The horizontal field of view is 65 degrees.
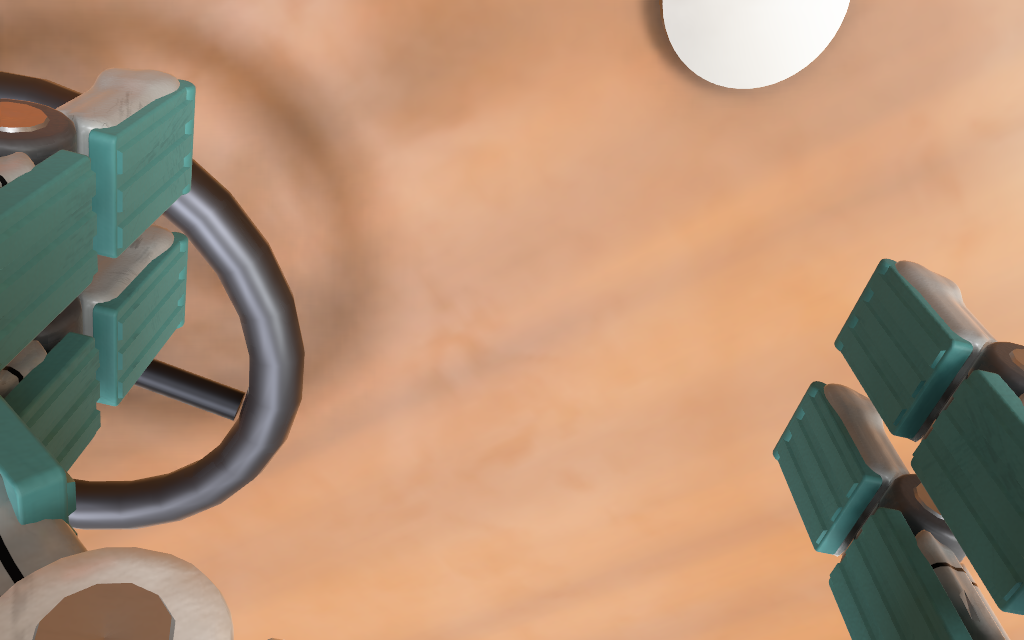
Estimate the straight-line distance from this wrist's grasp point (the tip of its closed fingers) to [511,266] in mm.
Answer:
87

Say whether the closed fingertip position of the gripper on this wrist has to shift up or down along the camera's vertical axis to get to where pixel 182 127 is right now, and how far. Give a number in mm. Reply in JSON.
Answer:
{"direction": "up", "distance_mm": 25}

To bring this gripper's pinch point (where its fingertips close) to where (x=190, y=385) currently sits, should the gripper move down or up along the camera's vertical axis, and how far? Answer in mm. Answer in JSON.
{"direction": "down", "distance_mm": 23}

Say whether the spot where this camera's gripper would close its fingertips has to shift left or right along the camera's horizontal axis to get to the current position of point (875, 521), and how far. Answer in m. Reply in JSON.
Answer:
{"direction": "right", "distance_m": 0.057}

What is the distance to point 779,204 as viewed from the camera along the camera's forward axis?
223mm

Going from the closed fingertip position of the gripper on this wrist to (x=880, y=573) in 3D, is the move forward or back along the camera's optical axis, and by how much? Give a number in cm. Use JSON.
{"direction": "back", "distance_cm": 2.4}

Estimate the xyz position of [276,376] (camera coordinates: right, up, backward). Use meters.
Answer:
(-0.059, -0.014, -0.200)

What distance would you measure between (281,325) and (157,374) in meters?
0.04

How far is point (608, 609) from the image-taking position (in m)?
0.31

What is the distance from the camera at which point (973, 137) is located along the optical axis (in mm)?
212

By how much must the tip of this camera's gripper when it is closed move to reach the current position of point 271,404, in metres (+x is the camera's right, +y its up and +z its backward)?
(-0.063, -0.027, -0.056)

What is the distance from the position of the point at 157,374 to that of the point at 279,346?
0.119 feet

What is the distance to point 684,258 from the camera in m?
0.23

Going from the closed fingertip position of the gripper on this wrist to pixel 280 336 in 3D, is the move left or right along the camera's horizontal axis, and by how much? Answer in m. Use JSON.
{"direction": "left", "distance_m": 0.058}

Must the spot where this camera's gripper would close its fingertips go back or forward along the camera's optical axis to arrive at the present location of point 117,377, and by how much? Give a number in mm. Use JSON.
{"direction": "back", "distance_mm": 21}

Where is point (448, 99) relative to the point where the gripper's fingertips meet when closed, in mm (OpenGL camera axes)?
(-18, 52, -61)

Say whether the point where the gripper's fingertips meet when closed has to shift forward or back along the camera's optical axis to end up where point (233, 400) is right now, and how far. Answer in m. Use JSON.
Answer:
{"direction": "forward", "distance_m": 0.062}

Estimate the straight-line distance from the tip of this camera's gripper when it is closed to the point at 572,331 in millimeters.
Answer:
100

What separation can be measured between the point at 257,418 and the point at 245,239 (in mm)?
50

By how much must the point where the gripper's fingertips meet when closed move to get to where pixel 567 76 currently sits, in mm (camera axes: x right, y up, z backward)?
(13, 57, -57)
